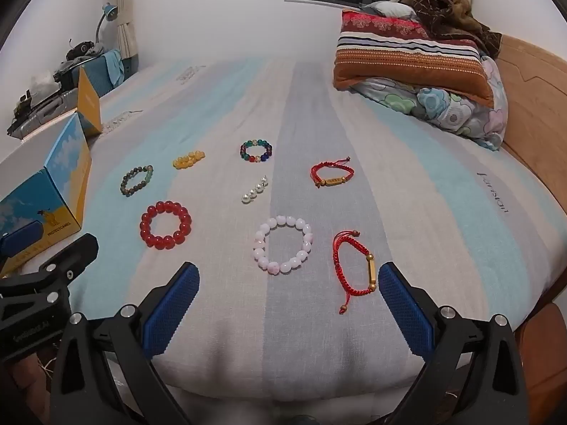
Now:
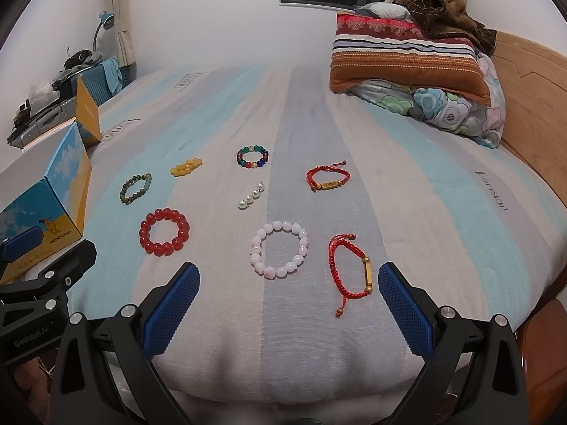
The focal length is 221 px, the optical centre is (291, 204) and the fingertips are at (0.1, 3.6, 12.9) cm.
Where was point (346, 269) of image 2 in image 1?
[349, 265]
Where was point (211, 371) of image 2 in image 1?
[210, 368]
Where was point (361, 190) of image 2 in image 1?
[364, 186]
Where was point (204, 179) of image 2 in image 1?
[207, 172]
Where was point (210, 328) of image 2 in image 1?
[210, 325]
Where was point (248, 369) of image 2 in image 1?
[247, 367]
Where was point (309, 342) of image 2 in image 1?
[310, 339]
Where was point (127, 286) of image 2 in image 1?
[127, 280]
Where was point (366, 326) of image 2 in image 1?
[368, 323]
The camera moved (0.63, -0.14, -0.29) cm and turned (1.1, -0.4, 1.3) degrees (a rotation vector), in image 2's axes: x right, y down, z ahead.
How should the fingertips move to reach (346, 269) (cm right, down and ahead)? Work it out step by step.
In image 1: (349, 265)
Lens distortion: small
Corrected for the turn = (349, 265) rotated by (-1.1, 0.4, -1.3) degrees = (352, 268)
Disparity in x = 352 - 346 = 6 px, too small to triangulate
Depth by eye ≈ 23.0 cm
Right of the camera ≈ 6.0 cm
Down from the camera ≈ 7.1 cm
From the fingertips = (right, down, depth) - fingertips = (6.0, 7.1, 23.0) - (0.1, 3.6, 12.9) = (5.9, 3.5, 10.1) cm
Between the fingers? no
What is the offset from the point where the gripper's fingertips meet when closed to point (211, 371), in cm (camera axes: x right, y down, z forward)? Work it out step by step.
In image 1: (210, 368)
Lens distortion: too large to triangulate
Depth by eye ≈ 14.1 cm
Right of the camera ≈ -6.9 cm
Down from the camera ≈ 14.4 cm
From the fingertips = (right, down, depth) - fingertips = (-6.9, 14.4, 14.1) - (0.1, 3.6, 12.9) = (-7.0, 10.8, 1.2) cm
Between the fingers? no
